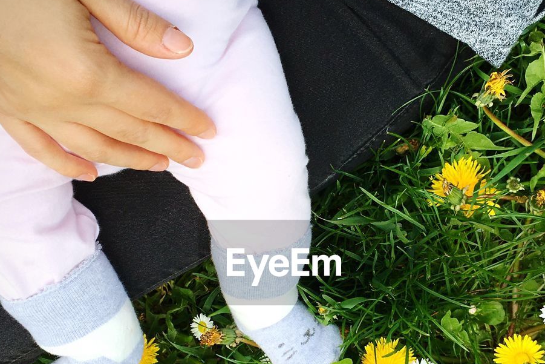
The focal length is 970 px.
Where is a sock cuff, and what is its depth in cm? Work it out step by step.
Pixel: (71, 303)
Opposite edges: (23, 326), (120, 280)
Apparent size = √((120 - 23)² + (326 - 280)²) = 107 px
Real size ≈ 6.1 cm
Distance from the camera = focal length · real size / apparent size = 970 · 6.1 / 107 = 55.3 cm
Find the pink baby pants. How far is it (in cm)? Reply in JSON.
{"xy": [212, 78], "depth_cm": 54.2}
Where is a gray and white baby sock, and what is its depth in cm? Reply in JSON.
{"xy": [78, 346], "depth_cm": 56.6}
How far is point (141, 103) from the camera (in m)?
0.516
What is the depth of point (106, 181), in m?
0.576
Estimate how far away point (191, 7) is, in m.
0.523
